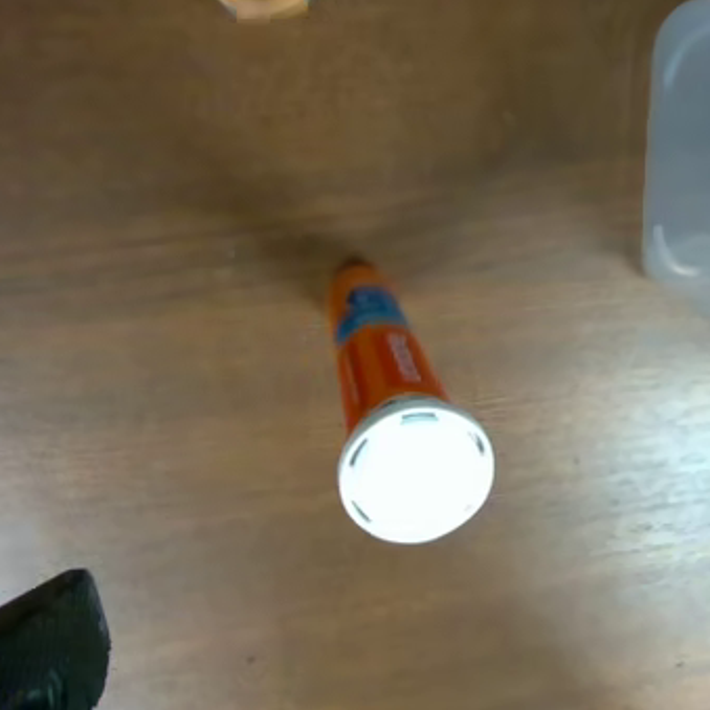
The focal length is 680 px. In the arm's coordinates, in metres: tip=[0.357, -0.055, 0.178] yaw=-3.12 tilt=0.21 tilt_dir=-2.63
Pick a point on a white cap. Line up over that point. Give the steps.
White cap: pixel (417, 459)
Going straight down, the gripper lands at: (389, 440)
Error right in the image ≈ 0.006 m
Error up in the image ≈ -0.005 m
Image right, in the arm's axes = (cos(yaw), sin(yaw)) = (cos(-3.12), sin(-3.12)) = (-1.000, -0.022)
Image up, in the arm's axes = (-sin(yaw), cos(yaw)) = (0.022, -1.000)
Move = error right · image right + error up · image up = 0.006 · (-1.000, -0.022) + (-0.005) · (0.022, -1.000) = (-0.006, 0.005) m
Target = tip + move = (0.357, -0.055) + (-0.006, 0.005) = (0.351, -0.050) m
Length of the move = √((-0.006)² + 0.005²) = 0.008 m
Lined up already (within 0.02 m)? 0.008 < 0.02, so yes
